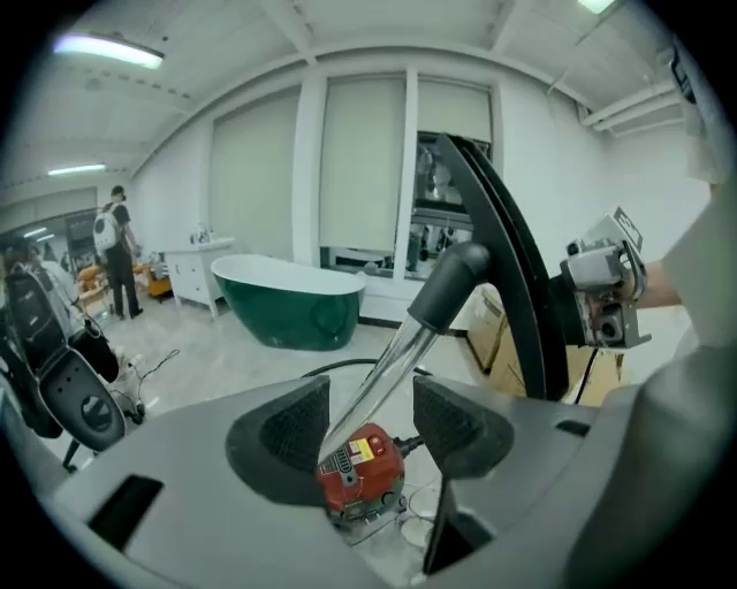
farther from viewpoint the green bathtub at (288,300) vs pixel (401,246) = Pixel (401,246)
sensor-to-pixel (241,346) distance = 119 centimetres
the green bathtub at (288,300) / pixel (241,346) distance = 67 centimetres
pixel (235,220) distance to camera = 169 centimetres
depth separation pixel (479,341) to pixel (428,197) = 22 centimetres
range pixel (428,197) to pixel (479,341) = 136 centimetres
